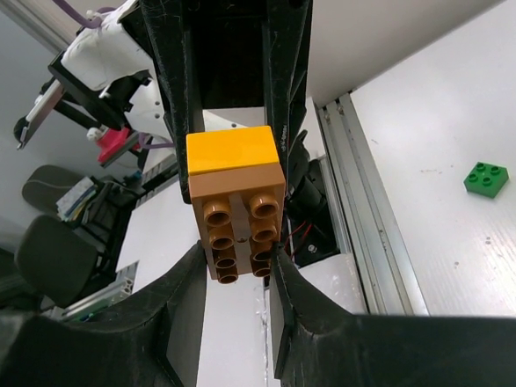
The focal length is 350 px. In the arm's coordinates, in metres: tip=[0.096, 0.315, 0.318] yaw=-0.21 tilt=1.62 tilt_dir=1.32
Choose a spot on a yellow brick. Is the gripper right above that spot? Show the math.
Yellow brick: pixel (221, 149)
Going straight down, the gripper lands at: (243, 256)
Gap right in the picture ~ 0.025 m, ignoring height (the point only appears left of the landing spot because of the viewpoint)
Gap up in the picture ~ 0.008 m
Picture right, in the arm's axes = (cos(yaw), sin(yaw)) = (cos(-0.21), sin(-0.21)) = (0.978, -0.208)
Picture up, in the arm's axes = (-sin(yaw), cos(yaw)) = (0.208, 0.978)
Move = gap right * picture right + gap up * picture up = 0.025 * (0.978, -0.208) + 0.008 * (0.208, 0.978) = (0.026, 0.003) m
Target = tip + move = (0.096, 0.315) + (0.026, 0.003) = (0.122, 0.318) m
Length of the move = sqrt(0.026**2 + 0.003**2) = 0.026 m
Lined up (within 0.02 m)? 0.026 >= 0.02, so no
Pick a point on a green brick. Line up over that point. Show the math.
Green brick: pixel (485, 180)
Going straight down, the gripper lands at: (243, 256)
Gap right in the picture ~ 0.135 m
Gap up in the picture ~ 0.205 m
Picture right, in the arm's axes = (cos(yaw), sin(yaw)) = (cos(-0.21), sin(-0.21)) = (0.978, -0.208)
Picture up, in the arm's axes = (-sin(yaw), cos(yaw)) = (0.208, 0.978)
Move = gap right * picture right + gap up * picture up = 0.135 * (0.978, -0.208) + 0.205 * (0.208, 0.978) = (0.175, 0.172) m
Target = tip + move = (0.096, 0.315) + (0.175, 0.172) = (0.271, 0.487) m
Length of the move = sqrt(0.175**2 + 0.172**2) = 0.245 m
Lined up already (within 0.02 m)? 0.245 >= 0.02, so no
